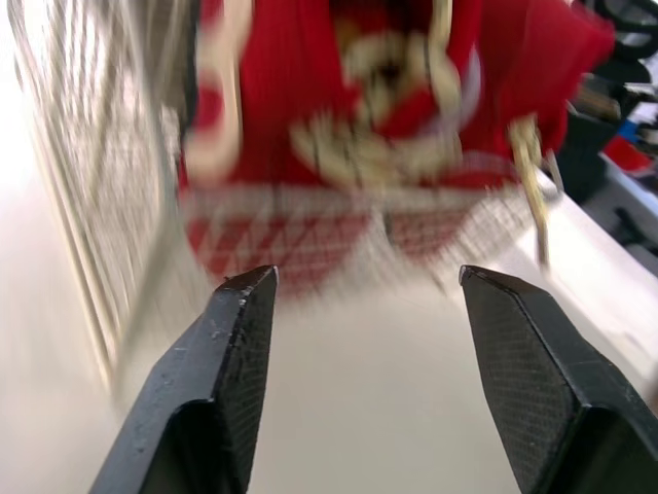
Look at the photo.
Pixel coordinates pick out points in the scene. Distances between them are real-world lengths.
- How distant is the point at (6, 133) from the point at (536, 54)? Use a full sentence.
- The point at (536, 54) and the point at (6, 133) sit about 24.6 cm from each other.
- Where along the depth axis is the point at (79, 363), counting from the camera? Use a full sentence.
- The point at (79, 363) has a depth from the camera of 15.4 cm.
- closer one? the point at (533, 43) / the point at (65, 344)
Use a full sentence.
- In the comparison between the point at (533, 43) and the point at (65, 344), the closer to the camera is the point at (533, 43).
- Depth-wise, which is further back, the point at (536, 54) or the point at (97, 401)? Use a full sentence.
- Looking at the point at (536, 54) and the point at (97, 401), the one further back is the point at (97, 401).
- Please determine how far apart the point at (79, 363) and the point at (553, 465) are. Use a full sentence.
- The direct distance between the point at (79, 363) and the point at (553, 465) works out to 16.1 cm.
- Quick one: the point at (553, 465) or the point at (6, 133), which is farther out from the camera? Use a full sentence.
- Comparing the point at (553, 465) and the point at (6, 133), the more distant object is the point at (6, 133).
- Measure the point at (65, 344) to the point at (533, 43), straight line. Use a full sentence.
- The 3D distance between the point at (65, 344) and the point at (533, 43) comes to 19.7 cm.
